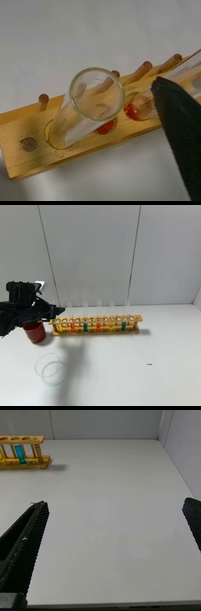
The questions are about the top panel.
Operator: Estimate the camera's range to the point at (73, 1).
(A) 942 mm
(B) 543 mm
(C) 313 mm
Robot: (C)
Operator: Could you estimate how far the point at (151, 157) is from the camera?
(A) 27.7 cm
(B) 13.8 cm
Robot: (A)
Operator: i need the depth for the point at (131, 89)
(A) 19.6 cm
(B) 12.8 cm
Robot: (A)
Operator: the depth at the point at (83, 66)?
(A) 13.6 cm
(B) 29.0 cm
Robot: (B)
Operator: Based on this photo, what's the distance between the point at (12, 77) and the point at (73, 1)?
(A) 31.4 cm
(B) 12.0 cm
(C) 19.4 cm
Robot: (B)
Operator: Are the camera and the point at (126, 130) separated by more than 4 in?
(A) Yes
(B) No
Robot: (A)
